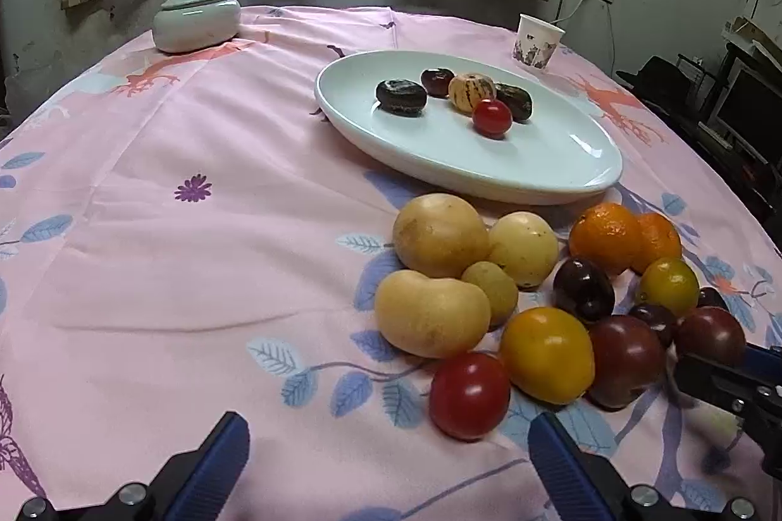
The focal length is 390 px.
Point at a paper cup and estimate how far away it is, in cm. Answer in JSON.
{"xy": [538, 40], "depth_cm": 43.4}
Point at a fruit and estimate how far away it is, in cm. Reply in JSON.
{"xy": [710, 334], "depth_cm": 13.1}
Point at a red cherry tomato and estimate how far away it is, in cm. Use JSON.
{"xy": [469, 393], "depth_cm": 12.8}
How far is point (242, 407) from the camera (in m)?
0.136
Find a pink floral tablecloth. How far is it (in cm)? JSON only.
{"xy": [135, 261], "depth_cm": 17.2}
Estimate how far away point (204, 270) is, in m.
0.174
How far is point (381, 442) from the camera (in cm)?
13.4
